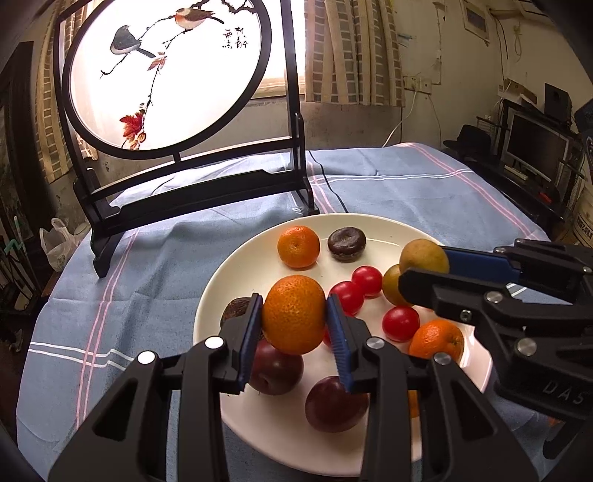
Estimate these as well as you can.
greater camera distance (the white plate @ (x=208, y=297), the dark plum @ (x=274, y=367)): white plate
distance from the white plate @ (x=208, y=297) to the point at (x=165, y=84) (cm): 26.5
the point at (x=319, y=291)/the yellow-green pear @ (x=423, y=256) closer to camera: yellow-green pear @ (x=423, y=256)
nearest pick (the small orange @ (x=298, y=247), the point at (x=207, y=248)): small orange @ (x=298, y=247)
camera-nearest of the point at (x=339, y=412) and the point at (x=185, y=69): point at (x=339, y=412)
the point at (x=165, y=84) depth from viewpoint (cm): 20.3
how much farther the point at (x=264, y=208) is than the point at (x=365, y=242) (cm): 12.0
the dark plum @ (x=274, y=367) to the small orange @ (x=298, y=247) straight line (cm): 12.4
